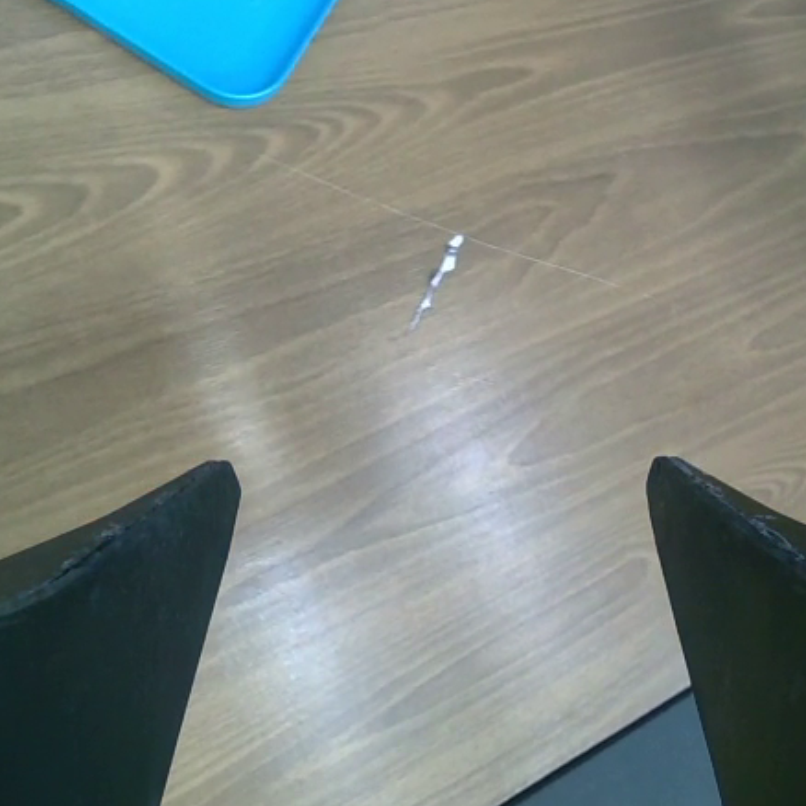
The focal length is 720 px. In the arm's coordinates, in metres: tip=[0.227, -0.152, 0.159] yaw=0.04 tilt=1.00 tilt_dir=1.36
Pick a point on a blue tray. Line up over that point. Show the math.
Blue tray: at (223, 15)
Going straight down, the gripper lands at: (313, 460)
Error right in the image ≈ -0.038 m
Error up in the image ≈ 0.176 m
Image right, in the arm's axes = (cos(yaw), sin(yaw)) = (cos(0.04), sin(0.04)) = (0.999, 0.040)
Image up, in the arm's axes = (-sin(yaw), cos(yaw)) = (-0.040, 0.999)
Move = error right × image right + error up × image up = -0.038 × (0.999, 0.040) + 0.176 × (-0.040, 0.999) = (-0.045, 0.174) m
Target = tip + move = (0.227, -0.152) + (-0.045, 0.174) = (0.182, 0.022) m
Distance to move = √((-0.045)² + 0.174²) = 0.180 m
Lined up before the move (within 0.02 m)? 0.180 ≥ 0.02, so no
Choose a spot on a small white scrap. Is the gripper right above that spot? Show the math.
Small white scrap: at (448, 265)
Going straight down, the gripper lands at: (313, 460)
Error right in the image ≈ 0.057 m
Error up in the image ≈ 0.083 m
Image right, in the arm's axes = (cos(yaw), sin(yaw)) = (cos(0.04), sin(0.04)) = (0.999, 0.040)
Image up, in the arm's axes = (-sin(yaw), cos(yaw)) = (-0.040, 0.999)
Move = error right × image right + error up × image up = 0.057 × (0.999, 0.040) + 0.083 × (-0.040, 0.999) = (0.054, 0.085) m
Target = tip + move = (0.227, -0.152) + (0.054, 0.085) = (0.281, -0.067) m
Distance to move = √(0.054² + 0.085²) = 0.101 m
Lined up (within 0.02 m)? 0.101 ≥ 0.02, so no
